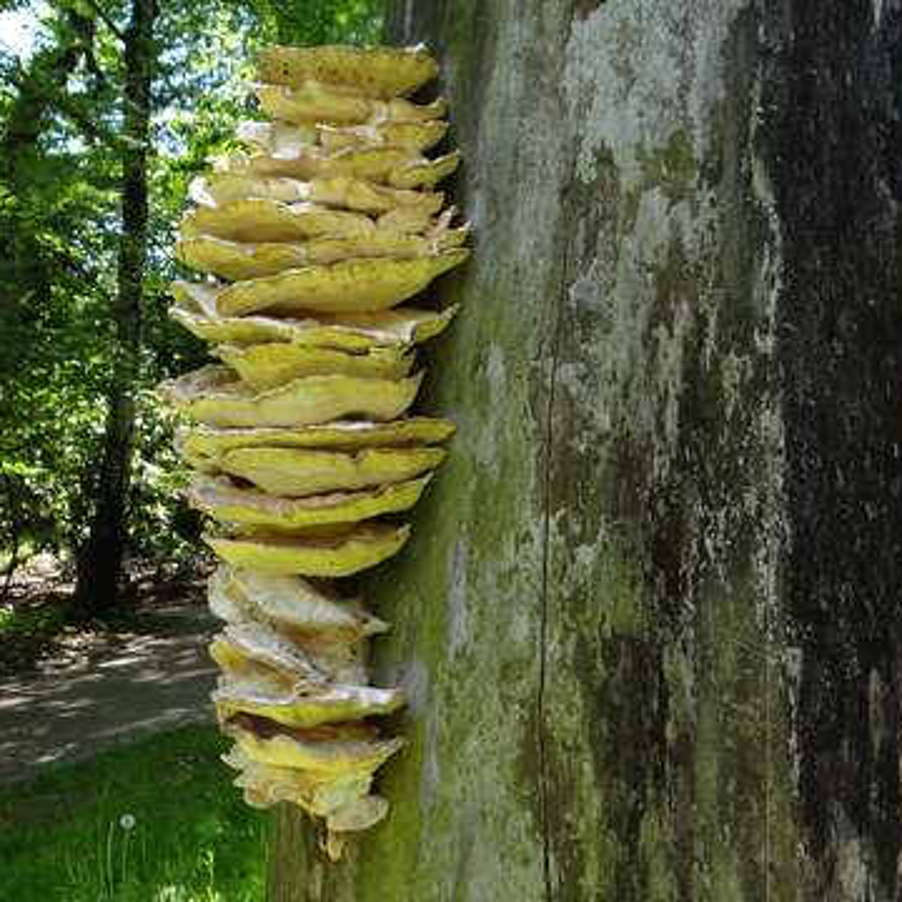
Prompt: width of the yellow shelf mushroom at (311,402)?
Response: 0.27 metres.

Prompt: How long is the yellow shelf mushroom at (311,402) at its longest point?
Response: 0.74 metres.

